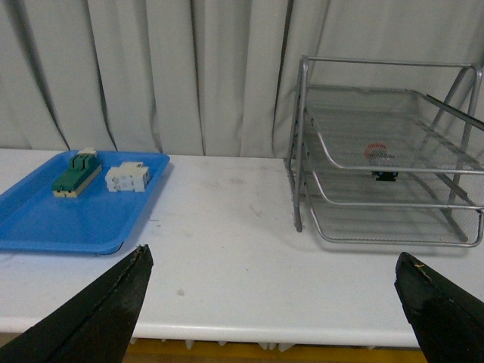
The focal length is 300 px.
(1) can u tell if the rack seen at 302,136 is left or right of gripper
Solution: right
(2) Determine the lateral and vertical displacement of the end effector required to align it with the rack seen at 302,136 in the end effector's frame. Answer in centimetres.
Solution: right 9.8, down 11.8
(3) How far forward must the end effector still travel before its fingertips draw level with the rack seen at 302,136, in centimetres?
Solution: 41.8
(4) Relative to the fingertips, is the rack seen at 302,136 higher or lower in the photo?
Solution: higher
